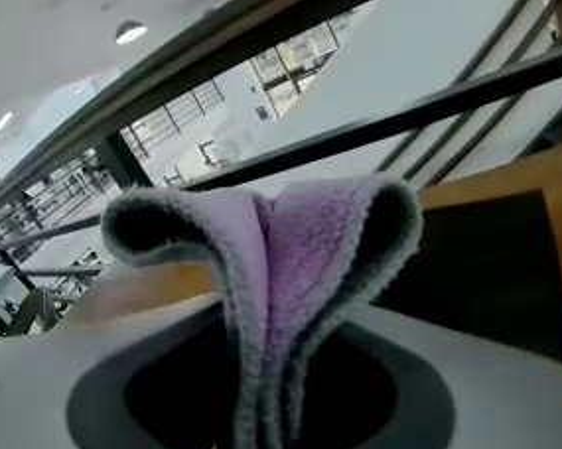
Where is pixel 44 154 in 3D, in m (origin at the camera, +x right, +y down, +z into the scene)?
(-0.624, -0.156, 0.644)

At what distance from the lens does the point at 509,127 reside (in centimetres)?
168.0

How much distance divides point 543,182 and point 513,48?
6.618 ft

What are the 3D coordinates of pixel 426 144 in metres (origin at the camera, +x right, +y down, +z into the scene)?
(1.024, -0.520, 1.915)

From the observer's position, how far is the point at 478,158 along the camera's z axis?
5.914 ft

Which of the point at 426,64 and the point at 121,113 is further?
the point at 426,64

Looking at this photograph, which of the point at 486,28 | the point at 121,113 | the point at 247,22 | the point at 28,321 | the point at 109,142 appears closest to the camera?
the point at 247,22

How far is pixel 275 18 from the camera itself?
34.4cm

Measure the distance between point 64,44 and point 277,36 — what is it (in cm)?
733.6

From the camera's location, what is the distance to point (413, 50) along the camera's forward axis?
5.611 ft

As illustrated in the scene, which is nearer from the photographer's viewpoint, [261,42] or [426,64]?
[261,42]

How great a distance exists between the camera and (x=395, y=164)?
204.2 centimetres

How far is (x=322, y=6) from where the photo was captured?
328 mm

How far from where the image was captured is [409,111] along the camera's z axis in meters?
0.45

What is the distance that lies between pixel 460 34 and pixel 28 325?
9.253ft

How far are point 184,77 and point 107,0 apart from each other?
664.0 centimetres

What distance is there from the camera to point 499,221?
15.9cm

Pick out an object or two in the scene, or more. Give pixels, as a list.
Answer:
- cloth (271, 255)
